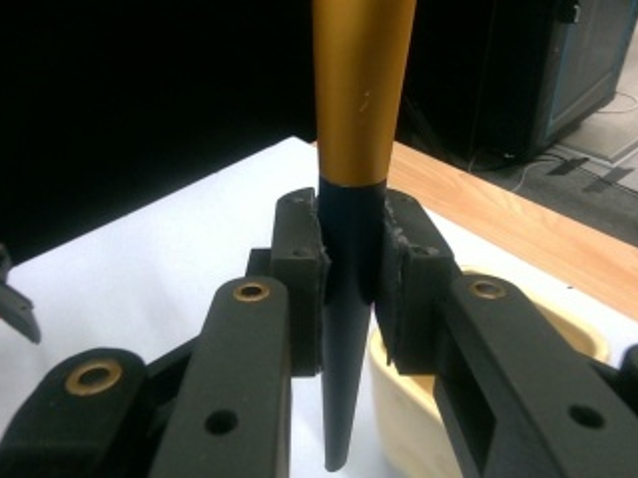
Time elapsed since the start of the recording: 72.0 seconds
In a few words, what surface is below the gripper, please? A white tabletop with a wood-look edge
Depth estimate for pixel (347,226), please. [centimeters] Reply in plain English. Maybe 9 centimeters.
I want to know how far the point located at (419,409) is from the camera. [centimeters] Reply in plain English. It's 18 centimeters away.
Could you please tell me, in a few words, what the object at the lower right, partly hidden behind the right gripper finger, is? A cream-coloured container
Find the depth of the point located at (355,128). [centimeters] Reply in plain English. Depth: 8 centimeters.
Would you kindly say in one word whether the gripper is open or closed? Closed
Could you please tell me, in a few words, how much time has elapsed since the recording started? 72.0 seconds
Depth to pixel (176,313), please. [centimeters] Reply in plain English. Pixel (176,313) sits about 39 centimeters away.
